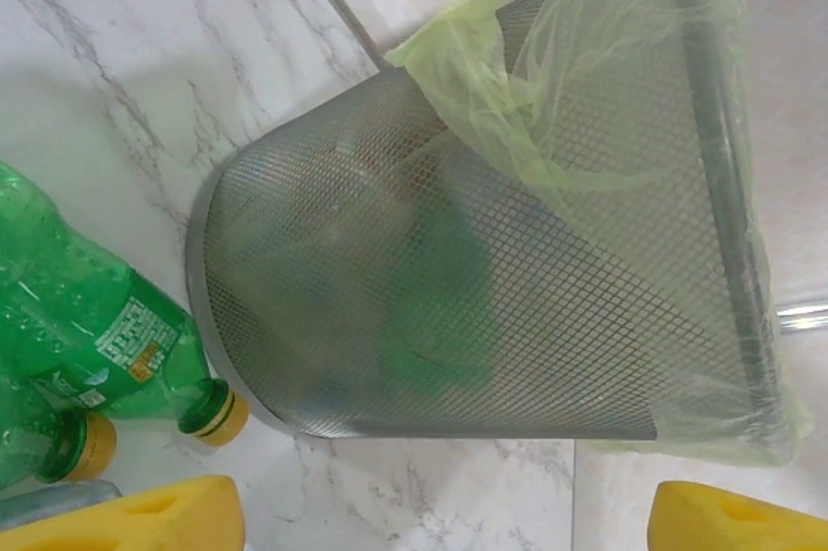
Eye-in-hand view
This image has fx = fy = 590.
### If the gripper moved sideways into the green bottle near (56, 305), which side of the gripper, right or left, would trail behind the contact, as the camera sees it? Format: JSON
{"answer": "right"}

### As a diptych made by cutting this image in two, which panel omits the green bottle near (56, 305), right or left? Format: JSON
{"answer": "right"}

### Is the yellow cap near (99, 451) in the direction the gripper goes when it moves left in the camera image? Format: JSON
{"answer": "yes"}

